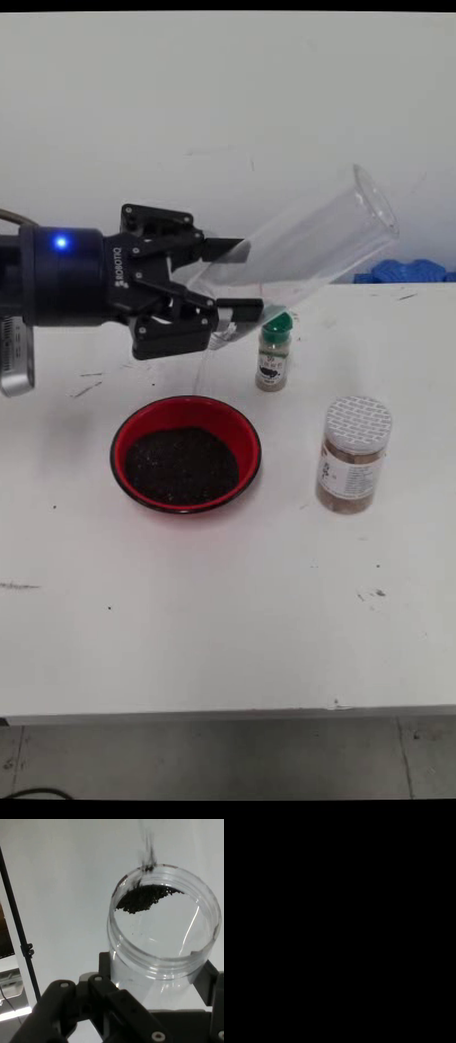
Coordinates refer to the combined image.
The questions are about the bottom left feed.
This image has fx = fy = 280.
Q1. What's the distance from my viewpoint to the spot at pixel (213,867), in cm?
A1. Estimated at 98.2 cm.

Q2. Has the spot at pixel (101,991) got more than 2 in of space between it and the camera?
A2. yes

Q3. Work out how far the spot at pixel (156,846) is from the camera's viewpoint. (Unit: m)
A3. The camera is 0.964 m from the spot at pixel (156,846).

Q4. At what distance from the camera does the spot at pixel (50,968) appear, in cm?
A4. About 102.5 cm from the camera.

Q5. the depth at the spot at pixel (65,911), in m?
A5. About 0.989 m.

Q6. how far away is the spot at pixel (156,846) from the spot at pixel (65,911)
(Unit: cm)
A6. 38.6 cm or so.

